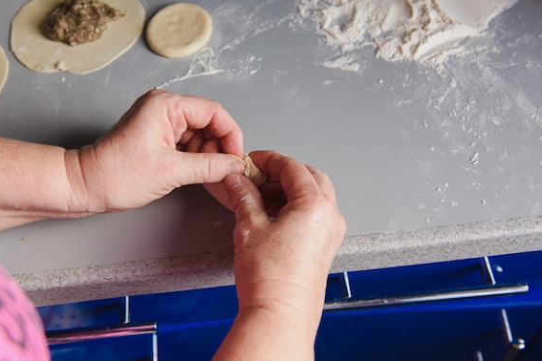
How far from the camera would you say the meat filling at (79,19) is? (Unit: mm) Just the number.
736
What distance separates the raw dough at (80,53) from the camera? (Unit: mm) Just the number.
739
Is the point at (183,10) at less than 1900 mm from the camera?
Yes
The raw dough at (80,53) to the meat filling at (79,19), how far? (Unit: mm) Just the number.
30
